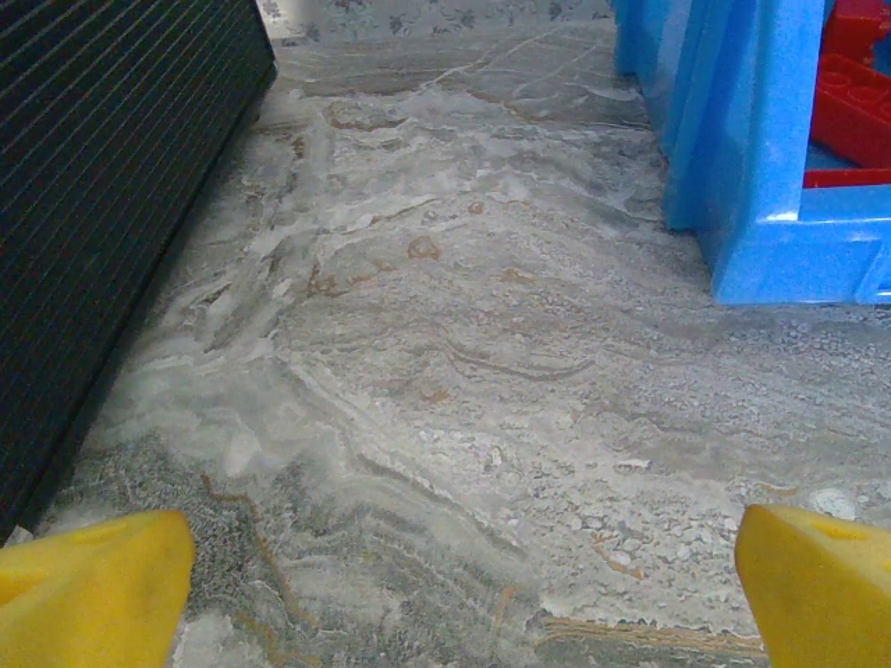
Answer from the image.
Query: Compute the lateral displacement of the red lego brick at x=852, y=100 from the center of the fingertips. (in m) Round it. Use a full sentence.
Result: The horizontal offset in the image from the tool tip to the red lego brick at x=852, y=100 is 0.17 metres to the right.
Query: how do i move the hand so it points straight at the black case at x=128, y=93, left/right and up/down
(in m) Round it. Use a full sentence.
Result: The sideways and vertical offset from the gripper's axis to the black case is 0.12 metres to the left and 0.07 metres up.
Query: Tool frame: the red lego brick at x=852, y=100's up/down offset from the tool axis in m? Round it. Use a full sentence.
Result: In the eye-in-hand camera, the up/down gap between the gripper's aim and the red lego brick at x=852, y=100 is 0.06 metres up.
Query: How far does the camera sit from the red lego brick at x=852, y=100 in m? Round it. Use a full sentence.
Result: From the look of it, the red lego brick at x=852, y=100 is 0.23 metres from the camera.
Query: How far ahead of the fingertips, along the approach axis, is the black case in m? Round it. Use a full sentence.
Result: In the gripper's forward direction, the gap from the tips to the black case measures 0.14 metres.
